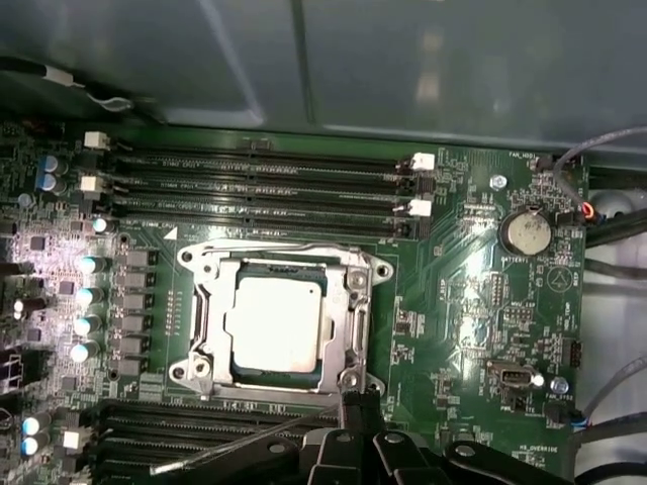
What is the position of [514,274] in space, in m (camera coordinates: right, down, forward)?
(0.092, 0.012, 0.190)

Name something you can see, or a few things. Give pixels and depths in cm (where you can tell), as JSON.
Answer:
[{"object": "cpu locking lever", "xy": [248, 440]}, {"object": "cpu cover", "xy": [284, 256], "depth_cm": 19.1}, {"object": "green motherboard", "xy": [475, 304], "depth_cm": 19.0}]

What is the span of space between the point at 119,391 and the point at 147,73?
0.15 m

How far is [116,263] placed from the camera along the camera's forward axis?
194 mm

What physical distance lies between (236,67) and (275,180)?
0.204 feet

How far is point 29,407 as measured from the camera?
0.19 m

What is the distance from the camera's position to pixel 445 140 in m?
0.19

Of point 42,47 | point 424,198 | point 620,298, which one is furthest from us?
point 620,298

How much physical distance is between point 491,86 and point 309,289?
108 millimetres

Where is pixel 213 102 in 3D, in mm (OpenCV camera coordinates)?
(-47, -64, 173)

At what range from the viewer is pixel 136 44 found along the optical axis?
0.13 meters

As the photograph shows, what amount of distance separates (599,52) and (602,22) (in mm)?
15

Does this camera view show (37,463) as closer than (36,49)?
No

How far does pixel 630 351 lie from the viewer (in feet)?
0.67

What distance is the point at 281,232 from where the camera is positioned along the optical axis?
0.19 m

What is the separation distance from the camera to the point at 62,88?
6.43 inches

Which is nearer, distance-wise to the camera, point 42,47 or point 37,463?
point 42,47

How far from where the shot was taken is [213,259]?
188 mm
